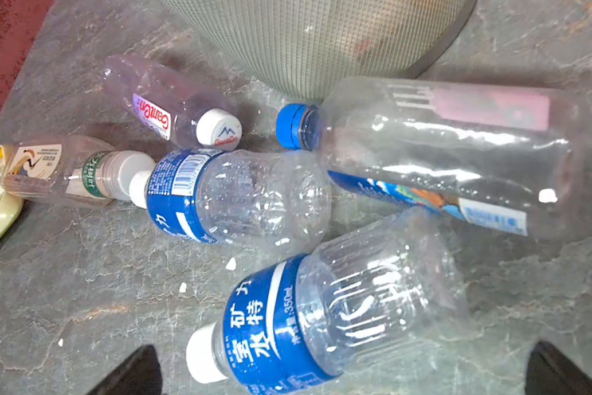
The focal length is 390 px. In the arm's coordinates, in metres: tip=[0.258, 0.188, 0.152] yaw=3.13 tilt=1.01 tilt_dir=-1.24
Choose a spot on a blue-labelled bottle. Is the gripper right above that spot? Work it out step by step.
Blue-labelled bottle: pixel (331, 309)
Going straight down, the gripper lands at: (458, 356)
Gap right in the image ≈ -0.044 m
Gap up in the image ≈ 0.019 m
Image right, in the arm's axes = (cos(yaw), sin(yaw)) = (cos(3.13), sin(3.13)) = (-1.000, 0.012)
Image up, in the arm's axes = (-sin(yaw), cos(yaw)) = (-0.012, -1.000)
Move = gap right * image right + gap up * image up = -0.044 * (-1.000, 0.012) + 0.019 * (-0.012, -1.000) = (0.044, -0.020) m
New position = tip + move = (0.258, 0.188) + (0.044, -0.020) = (0.302, 0.168) m
Distance to move = sqrt(0.044^2 + (-0.020)^2) = 0.048 m
Lined up (within 0.02 m)? 0.048 >= 0.02, so no
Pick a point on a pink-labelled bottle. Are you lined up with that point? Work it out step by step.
Pink-labelled bottle: pixel (186, 111)
Going straight down, the gripper lands at: (458, 356)
Gap right in the image ≈ -0.176 m
Gap up in the image ≈ 0.161 m
Image right, in the arm's axes = (cos(yaw), sin(yaw)) = (cos(3.13), sin(3.13)) = (-1.000, 0.012)
Image up, in the arm's axes = (-sin(yaw), cos(yaw)) = (-0.012, -1.000)
Move = gap right * image right + gap up * image up = -0.176 * (-1.000, 0.012) + 0.161 * (-0.012, -1.000) = (0.174, -0.163) m
New position = tip + move = (0.258, 0.188) + (0.174, -0.163) = (0.432, 0.025) m
Distance to move = sqrt(0.174^2 + (-0.163)^2) = 0.238 m
Lined up (within 0.02 m)? 0.238 >= 0.02, so no
